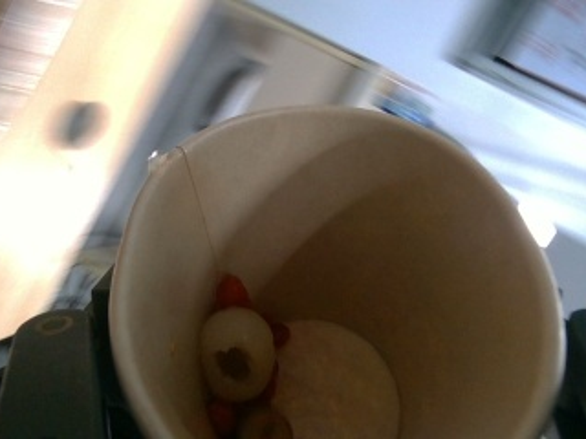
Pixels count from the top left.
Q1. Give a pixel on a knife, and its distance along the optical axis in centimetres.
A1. not in view

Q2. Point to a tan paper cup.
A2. (x=334, y=275)

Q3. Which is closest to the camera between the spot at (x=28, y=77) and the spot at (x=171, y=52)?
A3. the spot at (x=28, y=77)

